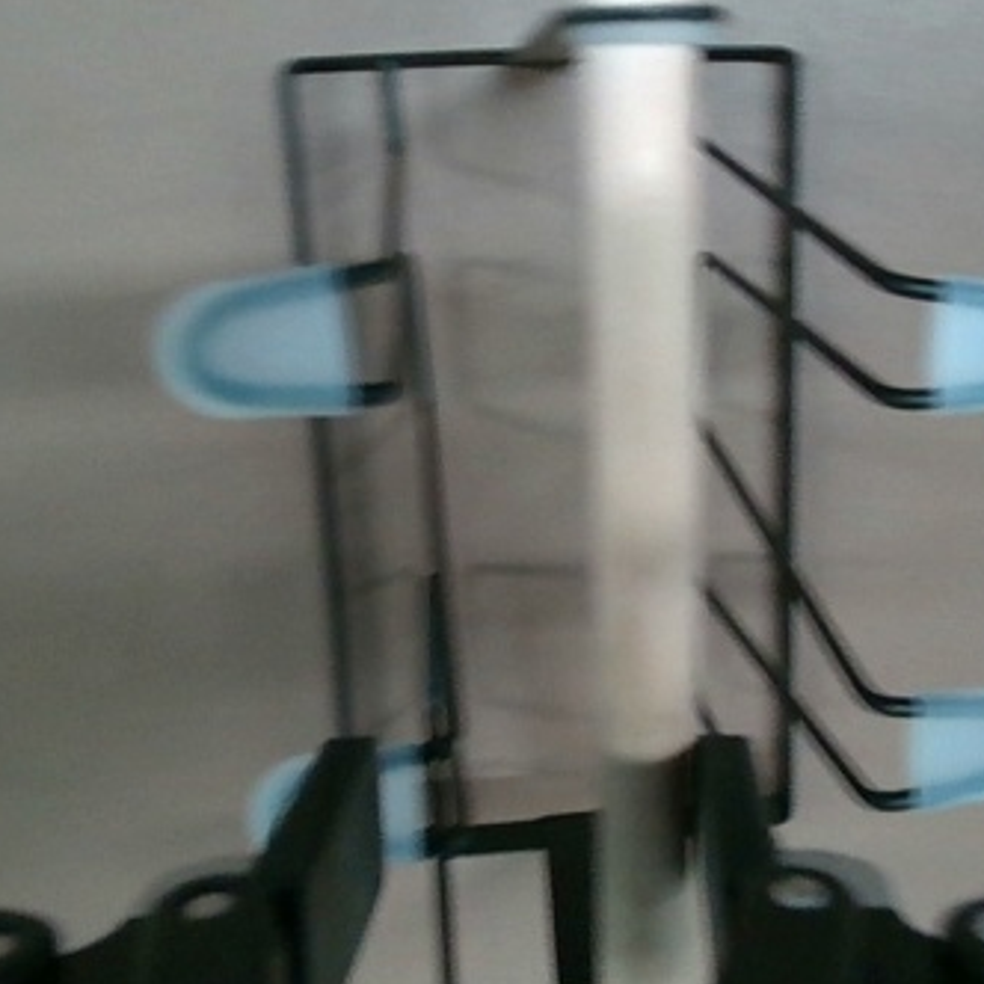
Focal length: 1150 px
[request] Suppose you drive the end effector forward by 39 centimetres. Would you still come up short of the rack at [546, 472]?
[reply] No.
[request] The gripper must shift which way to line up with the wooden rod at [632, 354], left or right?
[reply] Right.
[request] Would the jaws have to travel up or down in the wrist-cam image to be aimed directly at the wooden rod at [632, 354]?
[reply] Up.
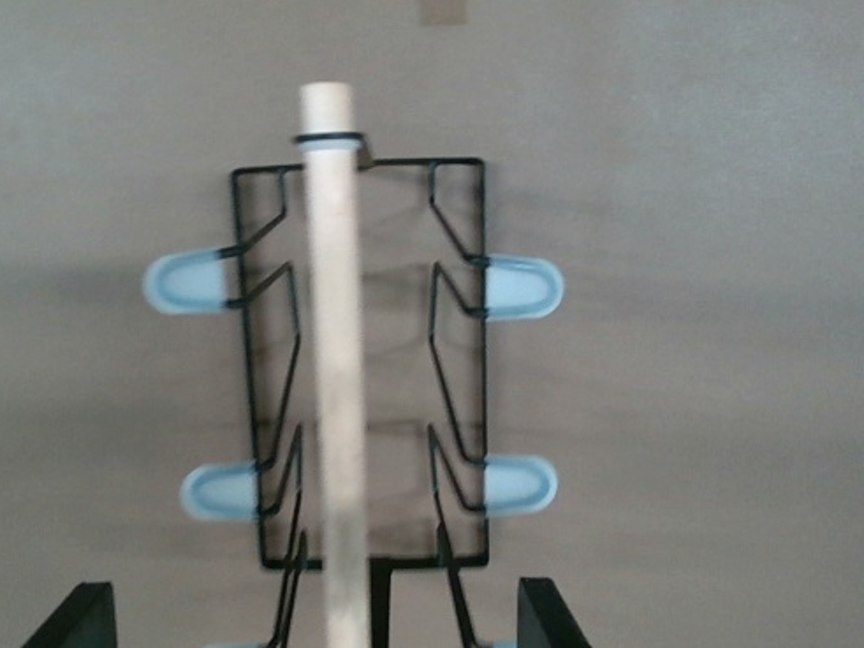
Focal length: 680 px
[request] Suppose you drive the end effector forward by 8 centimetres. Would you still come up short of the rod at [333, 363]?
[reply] No.
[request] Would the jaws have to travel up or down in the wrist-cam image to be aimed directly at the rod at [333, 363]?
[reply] Up.
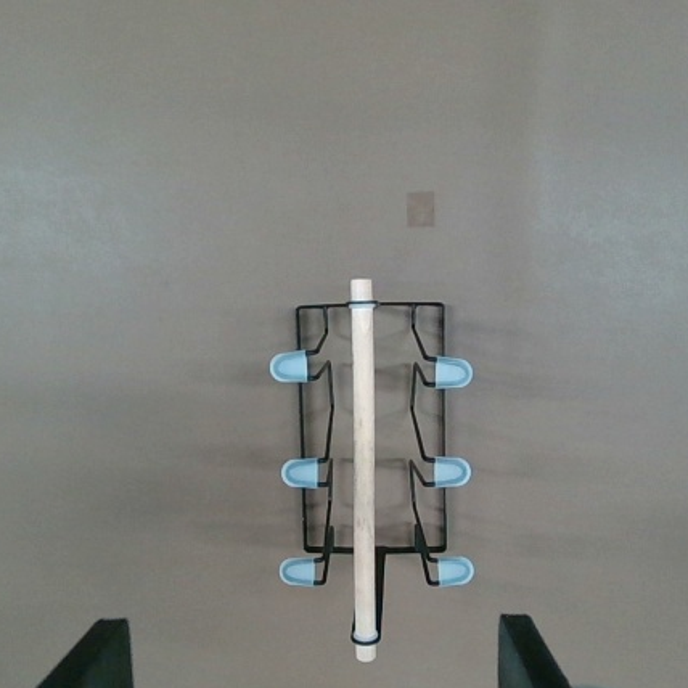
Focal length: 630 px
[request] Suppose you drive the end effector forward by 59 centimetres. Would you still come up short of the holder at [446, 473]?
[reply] No.
